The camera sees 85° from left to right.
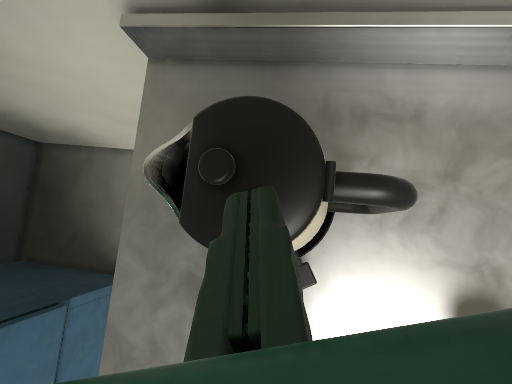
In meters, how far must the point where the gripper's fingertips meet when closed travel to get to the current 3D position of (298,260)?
0.238

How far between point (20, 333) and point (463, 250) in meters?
1.069

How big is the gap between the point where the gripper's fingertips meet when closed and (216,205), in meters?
0.058

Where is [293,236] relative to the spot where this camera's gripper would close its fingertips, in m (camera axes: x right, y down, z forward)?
(0.026, 0.031, 0.045)

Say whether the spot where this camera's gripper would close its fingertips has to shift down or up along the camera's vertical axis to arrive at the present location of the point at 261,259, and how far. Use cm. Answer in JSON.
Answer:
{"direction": "down", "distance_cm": 2.1}

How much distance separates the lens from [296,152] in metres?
0.193

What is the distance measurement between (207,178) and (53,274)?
1.450 meters

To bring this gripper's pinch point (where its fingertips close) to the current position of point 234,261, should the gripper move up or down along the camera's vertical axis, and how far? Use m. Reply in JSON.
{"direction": "down", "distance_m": 0.022}

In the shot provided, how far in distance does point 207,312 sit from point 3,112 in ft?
4.442

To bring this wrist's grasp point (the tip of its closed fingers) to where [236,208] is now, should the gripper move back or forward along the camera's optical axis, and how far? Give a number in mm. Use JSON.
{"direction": "back", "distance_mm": 34}

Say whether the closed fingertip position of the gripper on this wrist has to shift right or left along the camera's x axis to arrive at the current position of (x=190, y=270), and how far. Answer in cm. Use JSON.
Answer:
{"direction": "left", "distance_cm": 9.8}

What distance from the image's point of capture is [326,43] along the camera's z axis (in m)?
0.381

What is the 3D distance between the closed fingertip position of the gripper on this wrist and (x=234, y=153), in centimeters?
5.9

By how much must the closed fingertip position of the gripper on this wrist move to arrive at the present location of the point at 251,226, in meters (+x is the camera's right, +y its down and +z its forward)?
(-0.001, 0.013, -0.047)

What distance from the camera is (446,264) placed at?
37.1cm

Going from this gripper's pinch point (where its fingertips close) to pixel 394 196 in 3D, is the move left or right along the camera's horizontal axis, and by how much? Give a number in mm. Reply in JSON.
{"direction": "right", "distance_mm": 97}

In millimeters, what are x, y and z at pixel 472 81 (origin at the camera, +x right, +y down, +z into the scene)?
(301, -154, 391)

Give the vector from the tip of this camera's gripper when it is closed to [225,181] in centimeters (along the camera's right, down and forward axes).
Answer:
(-2.0, -0.6, 3.5)

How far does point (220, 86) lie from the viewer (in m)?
0.447

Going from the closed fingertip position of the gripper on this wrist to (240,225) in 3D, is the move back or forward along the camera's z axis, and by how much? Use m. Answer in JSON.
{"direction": "back", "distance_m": 0.044}
